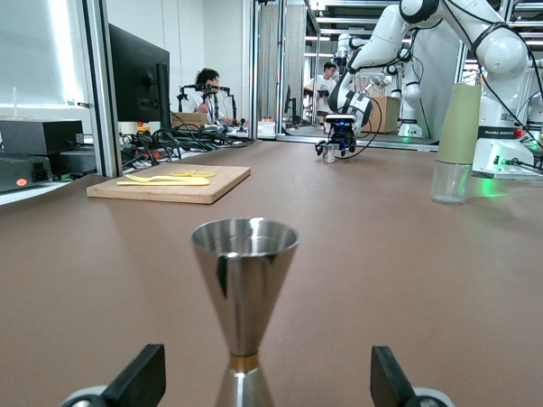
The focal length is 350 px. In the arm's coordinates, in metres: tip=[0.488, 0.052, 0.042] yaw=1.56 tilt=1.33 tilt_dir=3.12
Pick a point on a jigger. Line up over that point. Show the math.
Jigger: at (247, 274)
Where the gripper would land: (269, 352)
Error right in the image ≈ -0.008 m
Error up in the image ≈ -0.013 m, after correcting for the viewing angle (in raw pixels, the point is above the landing spot)
Image right, in the arm's axes = (cos(yaw), sin(yaw)) = (cos(1.56), sin(1.56)) = (0.011, 1.000)
Image up, in the arm's axes = (-sin(yaw), cos(yaw)) = (-1.000, 0.011)
Move = error right × image right + error up × image up = -0.008 × (0.011, 1.000) + (-0.013) × (-1.000, 0.011) = (0.013, -0.008) m
Goal = tip + move = (0.488, 0.052) + (0.013, -0.008) = (0.501, 0.044) m
Length of the move = √(0.013² + (-0.008)²) = 0.015 m
Already lined up (within 0.02 m)? 0.015 < 0.02, so yes
